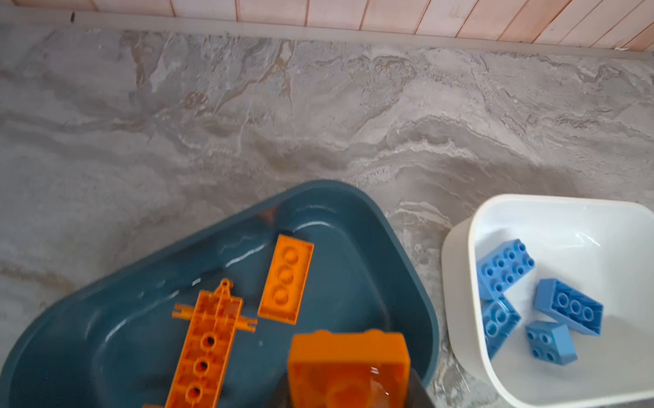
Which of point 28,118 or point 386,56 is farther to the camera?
point 386,56

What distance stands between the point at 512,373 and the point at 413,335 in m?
0.133

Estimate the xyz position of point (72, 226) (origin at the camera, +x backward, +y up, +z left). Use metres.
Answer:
(-0.246, -0.017, 0.201)

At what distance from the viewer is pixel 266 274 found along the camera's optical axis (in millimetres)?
255

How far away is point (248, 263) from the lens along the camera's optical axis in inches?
10.01

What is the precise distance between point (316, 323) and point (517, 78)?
1.280ft

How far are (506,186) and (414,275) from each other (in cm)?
20.2

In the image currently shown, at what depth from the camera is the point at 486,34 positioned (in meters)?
0.414

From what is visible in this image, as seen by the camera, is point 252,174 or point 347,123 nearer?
point 252,174

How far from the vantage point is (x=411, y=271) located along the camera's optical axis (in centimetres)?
21.3

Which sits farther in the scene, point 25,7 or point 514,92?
point 514,92

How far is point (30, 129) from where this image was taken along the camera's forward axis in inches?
10.33

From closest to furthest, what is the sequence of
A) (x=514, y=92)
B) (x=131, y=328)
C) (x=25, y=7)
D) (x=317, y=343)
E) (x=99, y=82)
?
(x=317, y=343), (x=131, y=328), (x=99, y=82), (x=25, y=7), (x=514, y=92)

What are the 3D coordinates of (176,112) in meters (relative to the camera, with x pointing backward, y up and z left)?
(-0.287, 0.078, 0.139)

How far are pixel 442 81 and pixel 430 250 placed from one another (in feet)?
0.650

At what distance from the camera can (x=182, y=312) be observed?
0.219 metres

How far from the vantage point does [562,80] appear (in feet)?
1.309

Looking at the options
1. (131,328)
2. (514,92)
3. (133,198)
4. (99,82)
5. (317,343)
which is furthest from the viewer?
(514,92)

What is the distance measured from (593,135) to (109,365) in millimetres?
587

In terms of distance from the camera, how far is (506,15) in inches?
15.27

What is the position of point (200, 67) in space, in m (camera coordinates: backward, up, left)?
(-0.304, 0.125, 0.123)

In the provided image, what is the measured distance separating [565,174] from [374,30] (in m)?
0.300

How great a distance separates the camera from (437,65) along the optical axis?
0.362 meters
